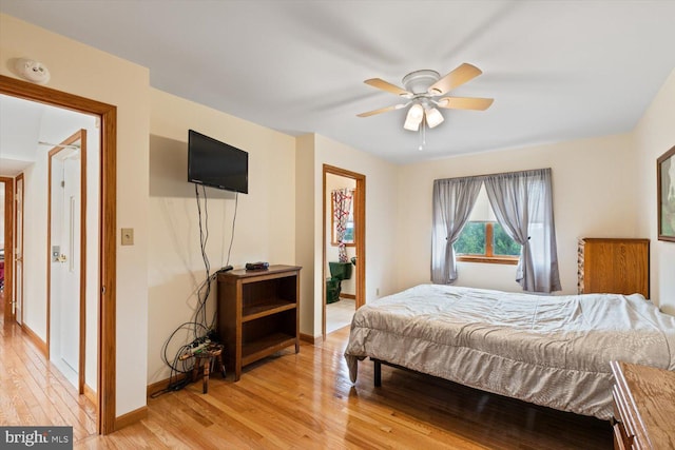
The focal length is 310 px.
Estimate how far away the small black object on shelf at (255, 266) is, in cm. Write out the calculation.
Edge pixels: (245, 266), (269, 265)
Actual size ≈ 24.5 cm
Size in the image = √((269 - 245)² + (266 - 265)²) = 24 px
Distance from the camera = focal length · actual size / size in the image = 310 · 24.5 / 24 = 316.5 cm
